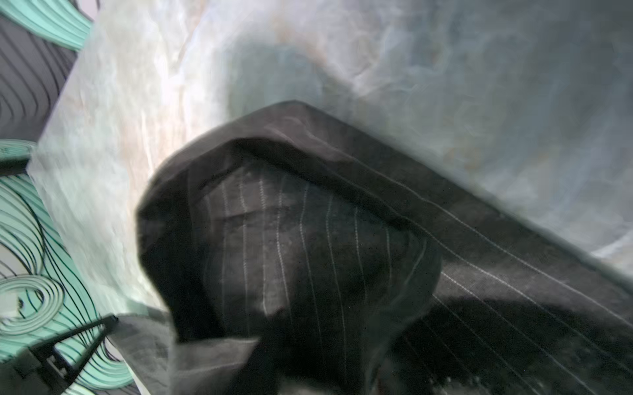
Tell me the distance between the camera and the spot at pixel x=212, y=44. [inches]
5.1
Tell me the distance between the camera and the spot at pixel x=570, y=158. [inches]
2.8
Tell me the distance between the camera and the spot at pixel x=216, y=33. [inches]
5.0
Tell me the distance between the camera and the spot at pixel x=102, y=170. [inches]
10.5
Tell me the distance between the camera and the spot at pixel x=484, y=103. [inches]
3.1
